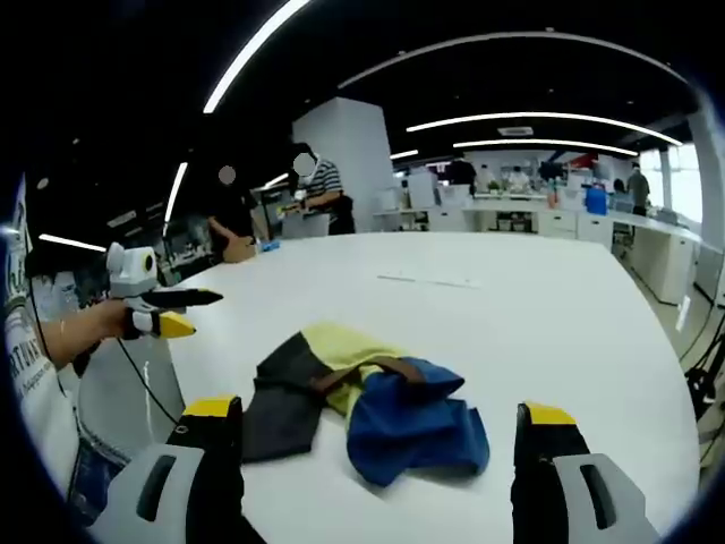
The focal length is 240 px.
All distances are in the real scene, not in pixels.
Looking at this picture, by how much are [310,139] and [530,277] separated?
358.0cm

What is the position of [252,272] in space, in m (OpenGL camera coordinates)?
(-0.581, 0.094, -1.041)

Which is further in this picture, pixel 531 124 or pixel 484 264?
pixel 531 124

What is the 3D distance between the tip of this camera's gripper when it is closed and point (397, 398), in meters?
0.104

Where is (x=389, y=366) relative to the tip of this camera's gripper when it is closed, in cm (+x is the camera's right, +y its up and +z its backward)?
(0.4, -2.1, -11.1)

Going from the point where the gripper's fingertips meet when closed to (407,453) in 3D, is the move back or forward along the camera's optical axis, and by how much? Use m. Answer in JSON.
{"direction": "forward", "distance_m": 0.053}

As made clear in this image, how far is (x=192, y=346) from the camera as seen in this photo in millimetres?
466

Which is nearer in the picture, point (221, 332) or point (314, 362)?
point (314, 362)

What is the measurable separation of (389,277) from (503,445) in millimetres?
507

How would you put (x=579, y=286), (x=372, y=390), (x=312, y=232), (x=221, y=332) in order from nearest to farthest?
(x=372, y=390) < (x=579, y=286) < (x=221, y=332) < (x=312, y=232)

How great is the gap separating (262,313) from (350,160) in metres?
2.991

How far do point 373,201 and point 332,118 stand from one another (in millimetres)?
1378

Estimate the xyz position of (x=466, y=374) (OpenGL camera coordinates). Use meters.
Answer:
(0.118, -0.105, -0.279)

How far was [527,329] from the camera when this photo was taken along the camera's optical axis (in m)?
0.322

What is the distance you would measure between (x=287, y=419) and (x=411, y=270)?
1.651 feet

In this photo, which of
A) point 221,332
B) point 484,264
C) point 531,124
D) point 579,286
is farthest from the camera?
point 531,124

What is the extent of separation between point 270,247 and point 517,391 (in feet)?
5.233

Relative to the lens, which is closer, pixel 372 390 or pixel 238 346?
pixel 372 390

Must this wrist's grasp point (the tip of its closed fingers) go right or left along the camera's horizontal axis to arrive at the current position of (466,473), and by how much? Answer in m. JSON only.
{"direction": "right", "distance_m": 0.072}

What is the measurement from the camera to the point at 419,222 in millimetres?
3027

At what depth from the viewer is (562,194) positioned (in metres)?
1.563

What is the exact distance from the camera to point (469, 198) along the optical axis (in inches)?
89.90

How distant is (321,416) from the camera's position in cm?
25.7

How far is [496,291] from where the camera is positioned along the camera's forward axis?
0.450 meters

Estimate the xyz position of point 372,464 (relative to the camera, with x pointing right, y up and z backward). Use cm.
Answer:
(-0.2, -15.3, -17.5)

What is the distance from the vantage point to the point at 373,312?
0.477 m

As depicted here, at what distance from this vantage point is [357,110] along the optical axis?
280.5 cm
